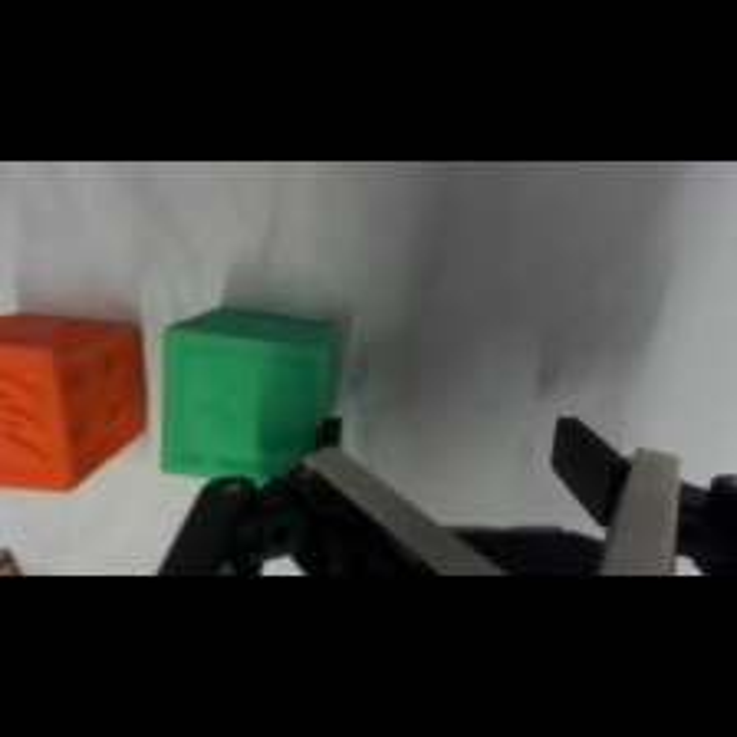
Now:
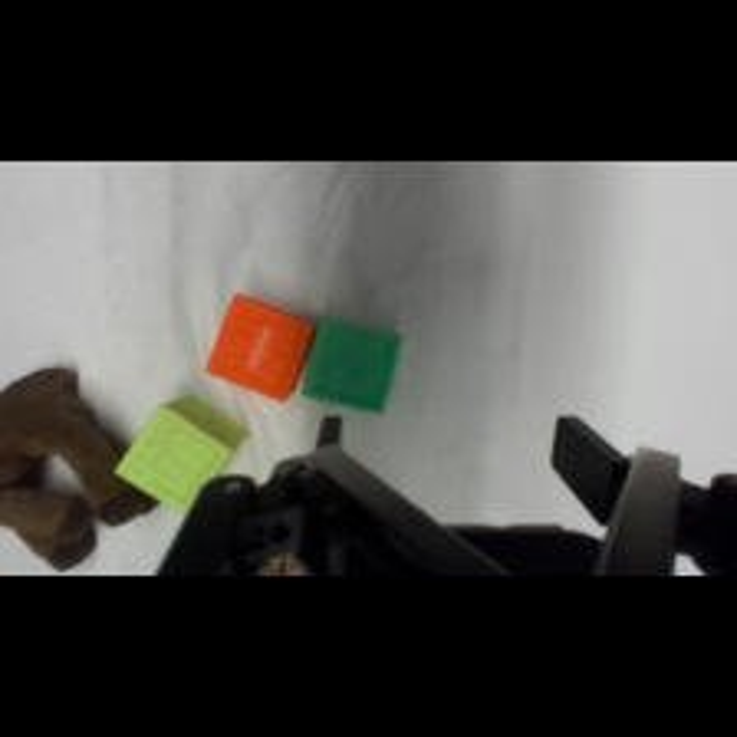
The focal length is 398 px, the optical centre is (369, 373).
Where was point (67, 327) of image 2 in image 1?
out of view
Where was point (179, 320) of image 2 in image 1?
out of view
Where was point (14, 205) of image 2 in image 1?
out of view
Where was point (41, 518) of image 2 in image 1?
out of view
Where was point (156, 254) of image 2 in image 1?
out of view
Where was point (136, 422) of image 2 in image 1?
out of view
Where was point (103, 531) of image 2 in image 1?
out of view
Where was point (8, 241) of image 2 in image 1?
out of view
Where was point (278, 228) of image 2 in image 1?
out of view
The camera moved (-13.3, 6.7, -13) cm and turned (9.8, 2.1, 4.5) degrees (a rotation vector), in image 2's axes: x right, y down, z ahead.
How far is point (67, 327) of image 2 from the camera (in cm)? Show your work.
Match in image 1: out of view, so can't triangulate
Depth ≈ 29.0 cm
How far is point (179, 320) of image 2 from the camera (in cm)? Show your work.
Match in image 1: out of view, so can't triangulate
Depth ≈ 29.3 cm
